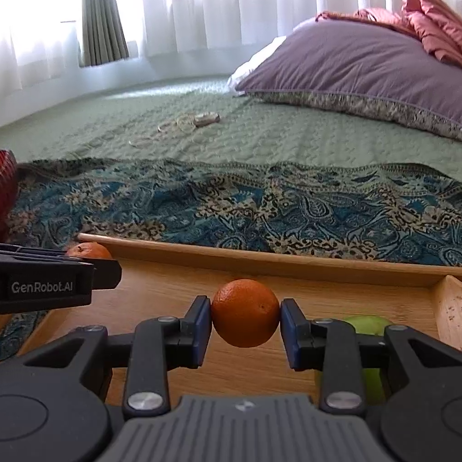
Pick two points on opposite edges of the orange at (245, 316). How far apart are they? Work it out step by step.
True size ≈ 2.9 cm
Edges: (245, 279), (245, 347)
Size in the image = 347 - 279 = 68 px
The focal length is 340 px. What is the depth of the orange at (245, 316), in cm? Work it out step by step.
Distance from the camera = focal length × true size / size in the image = 340 × 2.9 / 68 = 14.5 cm
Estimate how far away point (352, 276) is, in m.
0.263
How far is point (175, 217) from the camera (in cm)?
38.2
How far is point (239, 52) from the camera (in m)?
1.433
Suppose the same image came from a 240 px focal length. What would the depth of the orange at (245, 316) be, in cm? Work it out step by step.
Distance from the camera = focal length × true size / size in the image = 240 × 2.9 / 68 = 10.2 cm
